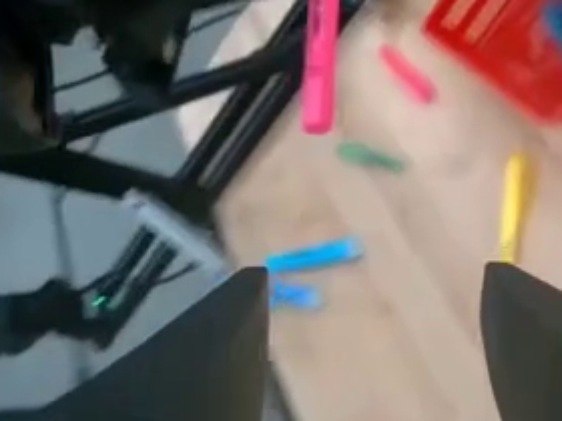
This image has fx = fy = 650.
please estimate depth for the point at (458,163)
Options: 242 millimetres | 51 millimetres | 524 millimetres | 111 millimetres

524 millimetres

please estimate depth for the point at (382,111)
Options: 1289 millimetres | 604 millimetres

604 millimetres

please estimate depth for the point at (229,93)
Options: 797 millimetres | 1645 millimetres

797 millimetres

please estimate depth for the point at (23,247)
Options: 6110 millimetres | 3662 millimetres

3662 millimetres

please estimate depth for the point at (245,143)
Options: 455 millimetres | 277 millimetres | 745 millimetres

745 millimetres

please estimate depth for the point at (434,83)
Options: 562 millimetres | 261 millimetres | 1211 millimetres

562 millimetres

